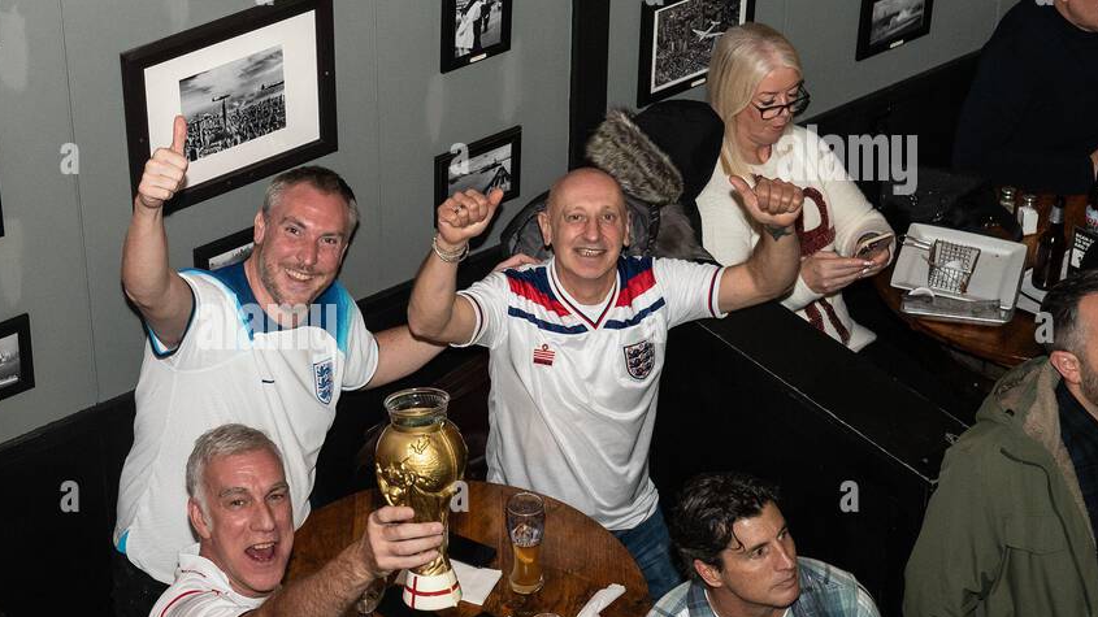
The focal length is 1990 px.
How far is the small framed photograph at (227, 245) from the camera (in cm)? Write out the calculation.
Endpoints: (192, 265), (253, 240)
True span ≈ 18.0 cm
Apparent span = sqrt((253 - 192)^2 + (265 - 240)^2) = 66 px
Depth = focal length * true span / apparent span = 1990 * 18.0 / 66 = 542.7 cm
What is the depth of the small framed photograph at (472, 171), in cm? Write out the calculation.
Endpoints: (433, 168), (521, 167)
True span ≈ 26.1 cm
Apparent span = sqrt((521 - 433)^2 + (168 - 167)^2) = 88 px
Depth = focal length * true span / apparent span = 1990 * 26.1 / 88 = 590.2 cm
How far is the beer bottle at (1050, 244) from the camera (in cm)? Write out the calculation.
Endpoints: (1062, 198), (1041, 291)
True span ≈ 27.0 cm
Apparent span = sqrt((1062 - 1041)^2 + (291 - 198)^2) = 95 px
Depth = focal length * true span / apparent span = 1990 * 27.0 / 95 = 565.6 cm
